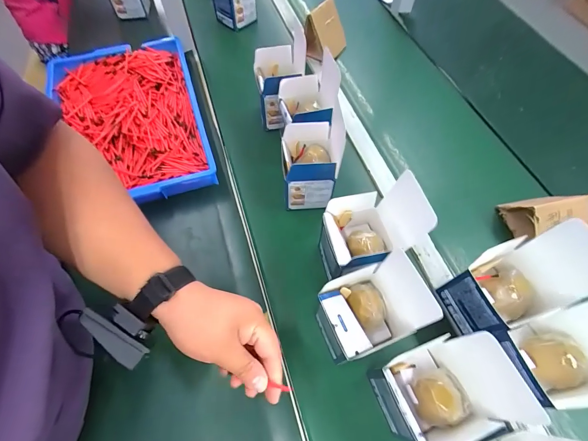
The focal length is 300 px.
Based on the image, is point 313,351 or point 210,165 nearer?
point 313,351

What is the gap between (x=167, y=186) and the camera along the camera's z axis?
0.516 m

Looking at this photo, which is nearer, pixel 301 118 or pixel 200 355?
pixel 200 355

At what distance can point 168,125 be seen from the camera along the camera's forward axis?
60.3 cm

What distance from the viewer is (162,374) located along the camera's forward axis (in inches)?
17.01

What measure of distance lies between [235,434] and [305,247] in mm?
301

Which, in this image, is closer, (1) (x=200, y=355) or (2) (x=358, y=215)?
(1) (x=200, y=355)

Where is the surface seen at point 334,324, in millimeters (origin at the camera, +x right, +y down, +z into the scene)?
(48, 123, 356)

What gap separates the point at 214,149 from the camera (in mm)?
583

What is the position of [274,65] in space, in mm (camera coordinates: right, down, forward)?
(-39, -309, 601)

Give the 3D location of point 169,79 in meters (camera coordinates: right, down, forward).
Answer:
(-0.267, -0.303, 0.647)

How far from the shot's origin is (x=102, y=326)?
0.911 feet

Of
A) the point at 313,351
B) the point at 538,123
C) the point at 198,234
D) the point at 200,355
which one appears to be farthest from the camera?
the point at 538,123

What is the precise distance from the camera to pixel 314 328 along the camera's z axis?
1.637 feet

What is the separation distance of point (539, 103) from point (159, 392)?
2.989ft

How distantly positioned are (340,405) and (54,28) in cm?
134.5

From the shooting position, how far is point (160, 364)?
0.435 meters

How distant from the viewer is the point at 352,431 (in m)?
0.420

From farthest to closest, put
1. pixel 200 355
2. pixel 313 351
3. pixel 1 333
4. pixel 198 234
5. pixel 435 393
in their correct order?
pixel 198 234, pixel 313 351, pixel 435 393, pixel 200 355, pixel 1 333

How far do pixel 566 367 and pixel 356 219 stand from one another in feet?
0.980

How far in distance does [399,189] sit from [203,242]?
331 mm

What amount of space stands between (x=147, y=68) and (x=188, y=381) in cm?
63.2

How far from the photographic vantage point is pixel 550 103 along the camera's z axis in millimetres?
652
